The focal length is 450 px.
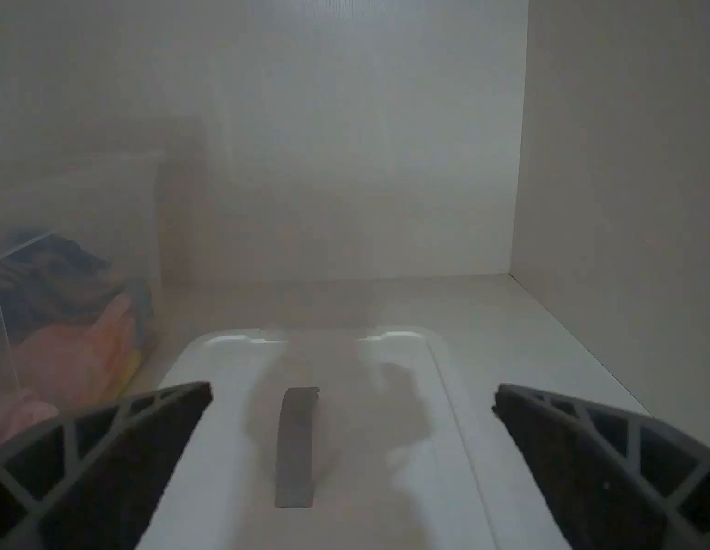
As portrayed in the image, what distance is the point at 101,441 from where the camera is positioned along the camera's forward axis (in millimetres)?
75

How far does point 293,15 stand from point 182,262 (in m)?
0.402

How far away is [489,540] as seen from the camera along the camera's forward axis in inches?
10.61

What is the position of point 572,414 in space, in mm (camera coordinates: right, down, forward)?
(45, 29, 89)

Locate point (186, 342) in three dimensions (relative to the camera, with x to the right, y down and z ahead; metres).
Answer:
(-0.199, 0.080, 0.522)

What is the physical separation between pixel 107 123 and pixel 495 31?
22.50 inches

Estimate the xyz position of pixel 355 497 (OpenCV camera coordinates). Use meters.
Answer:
(0.000, 0.155, 0.306)

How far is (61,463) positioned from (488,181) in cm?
68.3

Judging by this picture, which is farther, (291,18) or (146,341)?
(291,18)

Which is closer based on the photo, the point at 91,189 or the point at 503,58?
the point at 91,189

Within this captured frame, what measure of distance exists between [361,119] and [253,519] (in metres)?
0.527

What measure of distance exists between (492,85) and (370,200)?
24.3 cm

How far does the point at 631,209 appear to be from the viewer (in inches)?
16.32

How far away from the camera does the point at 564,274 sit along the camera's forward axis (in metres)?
0.550

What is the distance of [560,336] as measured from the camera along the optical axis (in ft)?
1.727

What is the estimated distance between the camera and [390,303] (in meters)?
0.625

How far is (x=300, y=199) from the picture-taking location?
0.678 meters

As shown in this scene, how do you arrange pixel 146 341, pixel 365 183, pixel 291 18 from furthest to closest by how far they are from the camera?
pixel 365 183 > pixel 291 18 > pixel 146 341

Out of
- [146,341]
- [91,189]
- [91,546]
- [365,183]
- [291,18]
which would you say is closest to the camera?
[91,546]

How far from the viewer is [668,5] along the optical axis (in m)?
0.326

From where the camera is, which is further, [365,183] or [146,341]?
[365,183]

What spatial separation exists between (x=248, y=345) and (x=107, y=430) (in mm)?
432

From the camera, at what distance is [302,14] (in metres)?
0.581
